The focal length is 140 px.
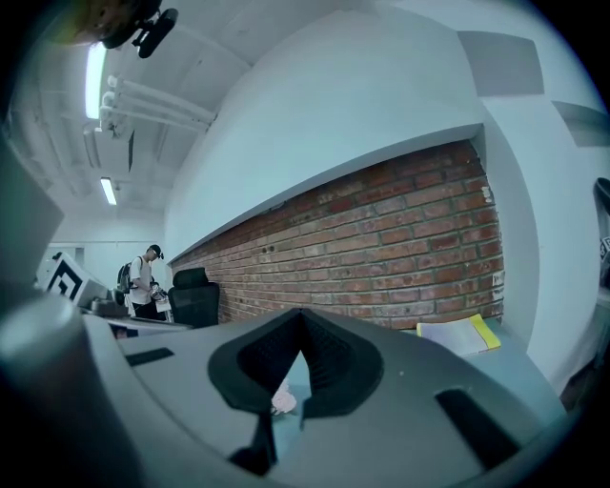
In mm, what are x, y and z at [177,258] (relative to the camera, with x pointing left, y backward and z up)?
(2655, -2447, -402)

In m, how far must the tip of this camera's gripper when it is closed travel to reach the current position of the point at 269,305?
0.875

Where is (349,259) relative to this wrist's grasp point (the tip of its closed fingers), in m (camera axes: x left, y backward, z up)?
(-0.199, -0.484, -0.032)

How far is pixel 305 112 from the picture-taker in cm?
54.0

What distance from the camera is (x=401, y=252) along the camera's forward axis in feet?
1.558

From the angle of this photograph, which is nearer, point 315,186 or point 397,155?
point 397,155

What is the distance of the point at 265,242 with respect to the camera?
877 mm

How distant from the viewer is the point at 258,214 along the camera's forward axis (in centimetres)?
91.1

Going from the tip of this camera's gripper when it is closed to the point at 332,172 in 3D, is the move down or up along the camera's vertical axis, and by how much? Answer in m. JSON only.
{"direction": "up", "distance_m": 0.309}

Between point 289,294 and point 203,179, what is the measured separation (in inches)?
54.34

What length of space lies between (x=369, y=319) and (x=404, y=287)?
7.93 inches

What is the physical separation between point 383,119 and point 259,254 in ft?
3.053

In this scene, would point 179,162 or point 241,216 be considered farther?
point 179,162

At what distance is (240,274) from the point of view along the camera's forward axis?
1047 mm

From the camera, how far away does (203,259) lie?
1.525 metres

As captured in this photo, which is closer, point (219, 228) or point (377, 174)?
point (377, 174)

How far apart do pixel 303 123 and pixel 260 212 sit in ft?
1.719

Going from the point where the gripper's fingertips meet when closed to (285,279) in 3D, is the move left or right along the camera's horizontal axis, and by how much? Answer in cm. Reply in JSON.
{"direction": "left", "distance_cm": 9.7}

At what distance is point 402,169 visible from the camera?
45.8cm

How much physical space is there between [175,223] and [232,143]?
216.0cm

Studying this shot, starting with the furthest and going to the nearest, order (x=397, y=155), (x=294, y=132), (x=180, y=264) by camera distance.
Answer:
1. (x=180, y=264)
2. (x=294, y=132)
3. (x=397, y=155)

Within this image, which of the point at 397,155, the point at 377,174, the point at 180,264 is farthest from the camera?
the point at 180,264

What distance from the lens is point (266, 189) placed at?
2.211 ft

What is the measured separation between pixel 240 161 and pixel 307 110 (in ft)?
1.709

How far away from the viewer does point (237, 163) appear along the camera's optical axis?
0.838 metres

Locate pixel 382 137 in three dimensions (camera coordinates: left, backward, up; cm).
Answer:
(-25.7, -37.7, 33.3)

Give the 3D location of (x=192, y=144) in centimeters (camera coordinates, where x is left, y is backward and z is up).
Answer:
(184.4, -175.3, 157.5)
